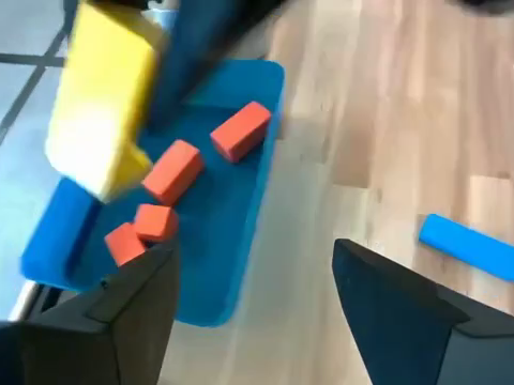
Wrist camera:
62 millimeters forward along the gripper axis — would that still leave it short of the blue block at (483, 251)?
yes
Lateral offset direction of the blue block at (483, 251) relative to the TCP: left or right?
right
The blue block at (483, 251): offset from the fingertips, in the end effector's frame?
right: 194 millimeters / down: 83 millimeters / forward: 152 millimeters
